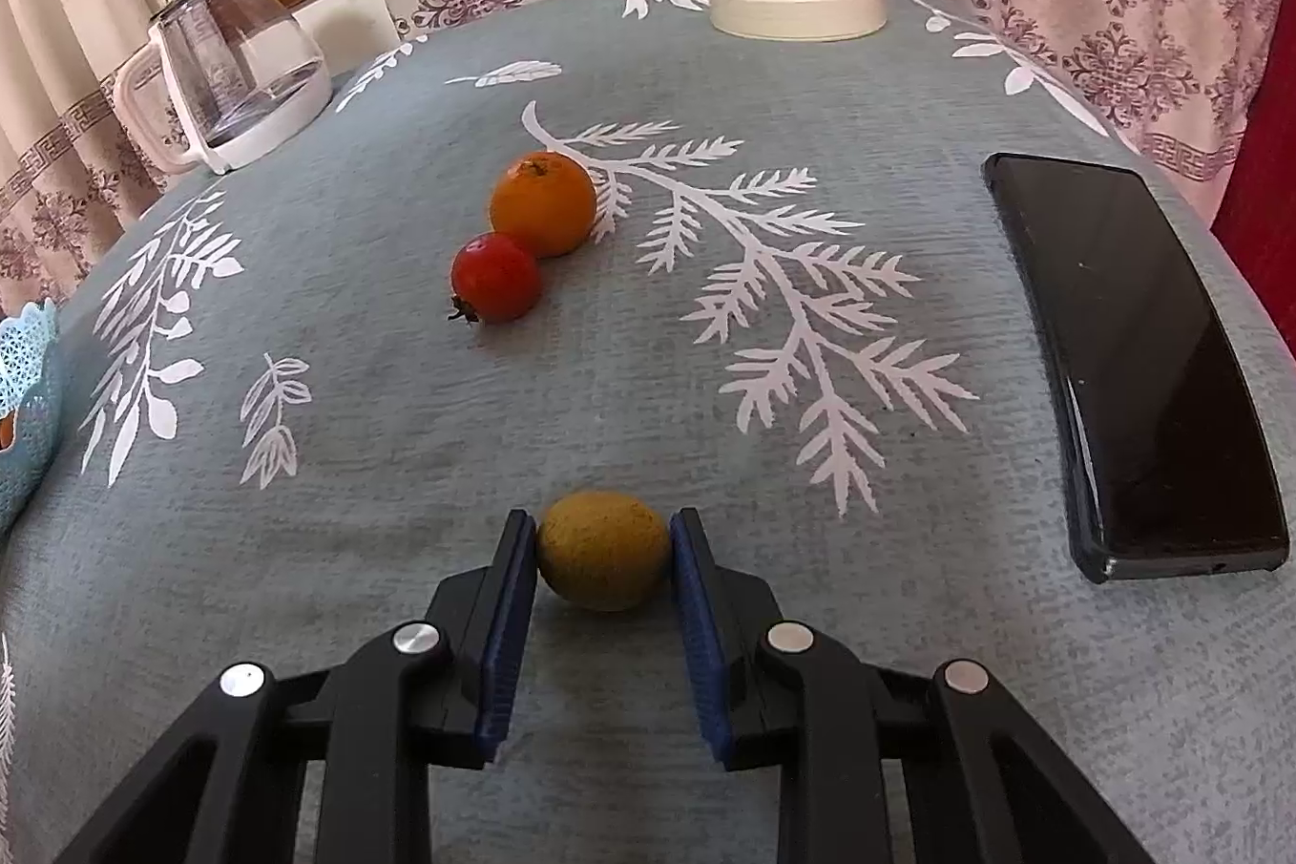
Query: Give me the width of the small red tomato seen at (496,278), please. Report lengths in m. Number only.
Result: 0.030
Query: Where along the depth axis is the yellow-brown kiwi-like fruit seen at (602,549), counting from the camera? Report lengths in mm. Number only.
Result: 110
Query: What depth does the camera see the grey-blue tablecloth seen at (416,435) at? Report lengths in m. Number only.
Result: 0.171
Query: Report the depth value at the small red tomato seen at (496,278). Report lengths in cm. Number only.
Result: 18.2
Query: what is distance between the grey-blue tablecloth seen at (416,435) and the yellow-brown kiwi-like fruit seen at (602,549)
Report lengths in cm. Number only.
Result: 8.4
